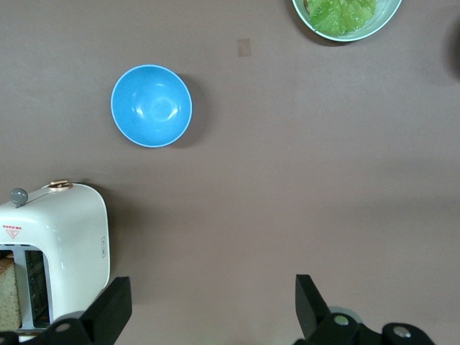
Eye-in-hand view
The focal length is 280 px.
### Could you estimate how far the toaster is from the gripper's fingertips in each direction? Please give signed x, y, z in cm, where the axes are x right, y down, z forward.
-24.6, 1.1, 23.5

